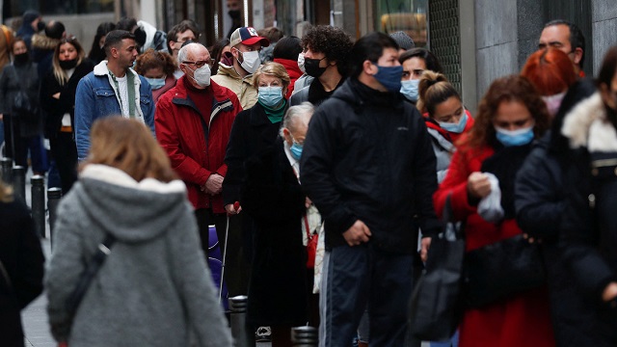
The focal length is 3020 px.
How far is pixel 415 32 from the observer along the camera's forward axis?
33.5 meters

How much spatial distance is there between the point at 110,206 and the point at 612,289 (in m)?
1.78

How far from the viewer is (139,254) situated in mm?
10609

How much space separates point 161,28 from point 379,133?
186 ft

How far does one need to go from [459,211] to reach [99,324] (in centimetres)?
252

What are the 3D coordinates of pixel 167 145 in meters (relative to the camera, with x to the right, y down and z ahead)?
(-0.97, -0.19, 20.64)

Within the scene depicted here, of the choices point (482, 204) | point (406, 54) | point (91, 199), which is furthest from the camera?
point (406, 54)

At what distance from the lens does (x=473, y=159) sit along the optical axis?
1291 cm

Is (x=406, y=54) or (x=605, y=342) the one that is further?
(x=406, y=54)

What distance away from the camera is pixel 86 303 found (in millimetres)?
10594

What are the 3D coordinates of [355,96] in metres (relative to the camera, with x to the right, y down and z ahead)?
(0.23, -0.38, 14.82)

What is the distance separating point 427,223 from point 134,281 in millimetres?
4387

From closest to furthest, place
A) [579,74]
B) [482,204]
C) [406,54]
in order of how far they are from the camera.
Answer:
[482,204] < [579,74] < [406,54]

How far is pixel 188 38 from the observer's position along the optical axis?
30.2 m

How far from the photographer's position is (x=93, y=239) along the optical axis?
10.5 m

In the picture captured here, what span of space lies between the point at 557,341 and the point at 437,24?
20.3 m

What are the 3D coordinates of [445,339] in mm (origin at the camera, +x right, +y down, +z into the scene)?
(566, 685, 12445)

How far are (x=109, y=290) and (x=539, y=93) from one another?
2909 millimetres

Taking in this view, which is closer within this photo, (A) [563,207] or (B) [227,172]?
(A) [563,207]

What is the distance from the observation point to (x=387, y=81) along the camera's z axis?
1477cm

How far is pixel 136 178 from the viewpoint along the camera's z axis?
10.6 metres

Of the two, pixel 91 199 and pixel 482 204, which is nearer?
pixel 91 199

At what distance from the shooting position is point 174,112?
68.1 ft
